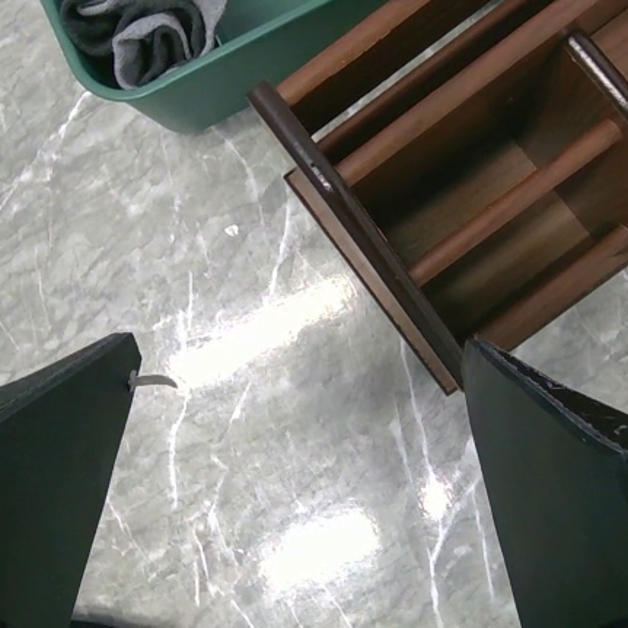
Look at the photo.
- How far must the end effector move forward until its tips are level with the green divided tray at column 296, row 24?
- 16.5 centimeters.
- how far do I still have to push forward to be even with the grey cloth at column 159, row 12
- 17.7 centimeters.
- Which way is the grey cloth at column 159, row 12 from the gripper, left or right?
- Left.
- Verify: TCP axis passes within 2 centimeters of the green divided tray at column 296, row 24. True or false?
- True.
